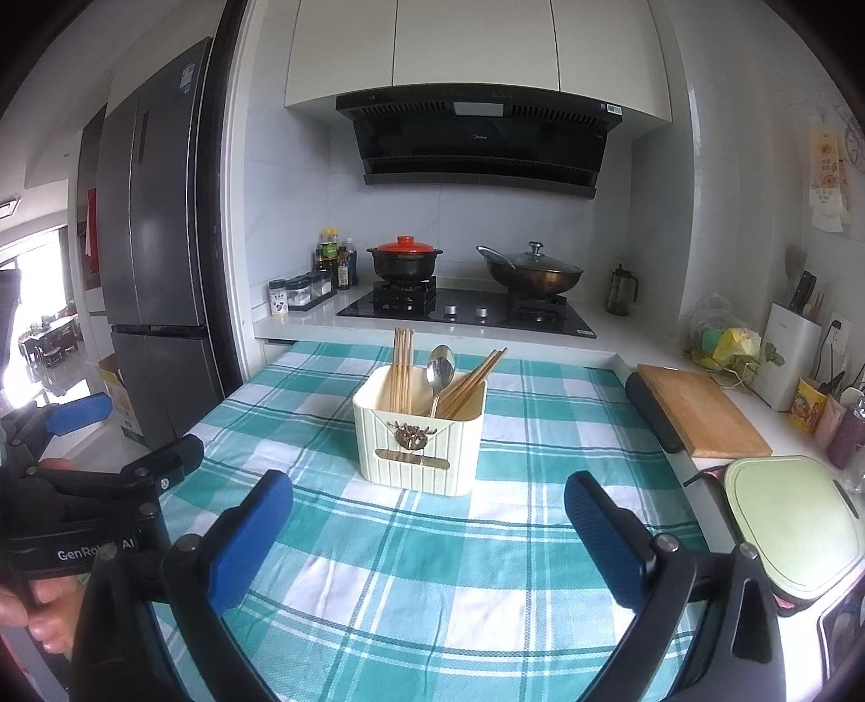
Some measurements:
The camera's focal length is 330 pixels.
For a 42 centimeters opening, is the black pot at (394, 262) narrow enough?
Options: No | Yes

Yes

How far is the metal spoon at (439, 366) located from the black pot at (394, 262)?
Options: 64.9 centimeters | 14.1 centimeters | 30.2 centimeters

64.9 centimeters

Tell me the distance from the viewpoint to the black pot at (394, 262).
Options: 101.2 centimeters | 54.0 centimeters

101.2 centimeters

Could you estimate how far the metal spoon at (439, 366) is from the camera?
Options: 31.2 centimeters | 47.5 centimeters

47.5 centimeters

